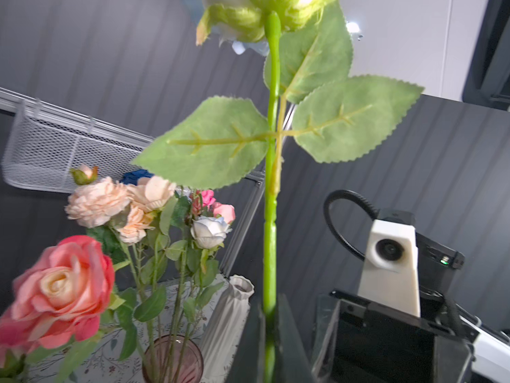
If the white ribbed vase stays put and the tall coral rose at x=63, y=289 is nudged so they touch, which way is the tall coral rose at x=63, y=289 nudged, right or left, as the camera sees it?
right
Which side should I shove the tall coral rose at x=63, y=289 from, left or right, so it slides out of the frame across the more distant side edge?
left
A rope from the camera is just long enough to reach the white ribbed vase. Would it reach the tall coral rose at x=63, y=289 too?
yes
